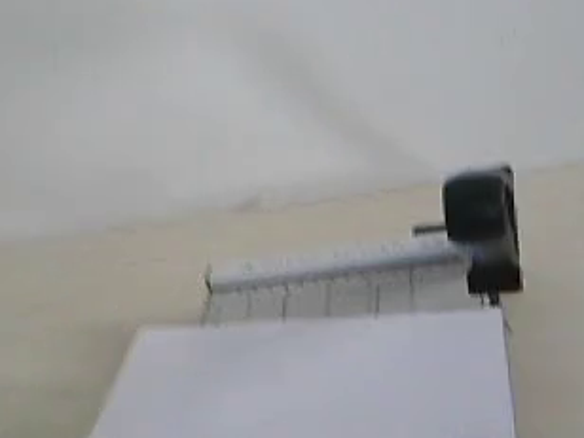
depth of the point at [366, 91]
69.6 centimeters

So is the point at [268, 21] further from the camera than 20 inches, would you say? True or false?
True

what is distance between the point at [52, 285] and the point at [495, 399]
41.2 centimeters

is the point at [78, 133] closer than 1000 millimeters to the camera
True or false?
True

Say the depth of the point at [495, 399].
46.0 centimeters

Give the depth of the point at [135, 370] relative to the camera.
55.9 centimeters

